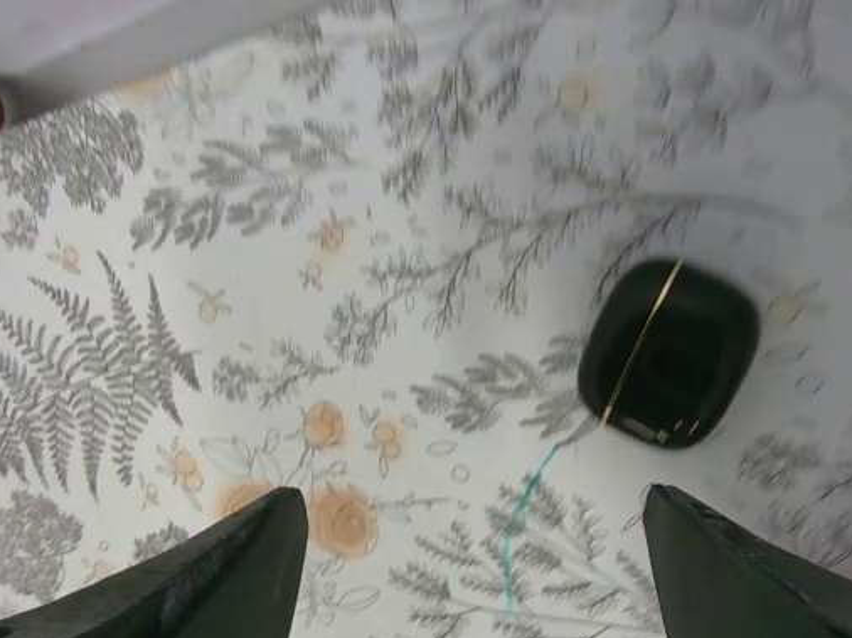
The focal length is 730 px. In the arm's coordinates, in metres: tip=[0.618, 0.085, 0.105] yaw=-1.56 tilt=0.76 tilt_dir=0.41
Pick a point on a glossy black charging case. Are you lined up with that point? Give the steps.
Glossy black charging case: pixel (692, 362)
Where the gripper would land if it went straight down: (581, 415)
Gap right in the picture ≈ 0.036 m
Gap up in the picture ≈ 0.021 m
Picture right, in the arm's axes = (cos(yaw), sin(yaw)) = (cos(-1.56), sin(-1.56)) = (0.011, -1.000)
Picture up, in the arm's axes = (-sin(yaw), cos(yaw)) = (1.000, 0.011)
Move = gap right × picture right + gap up × picture up = 0.036 × (0.011, -1.000) + 0.021 × (1.000, 0.011) = (0.021, -0.036) m
Target = tip + move = (0.618, 0.085) + (0.021, -0.036) = (0.639, 0.049) m
Distance to move = √(0.021² + (-0.036)²) = 0.042 m
Lined up (within 0.02 m)? 0.042 ≥ 0.02, so no
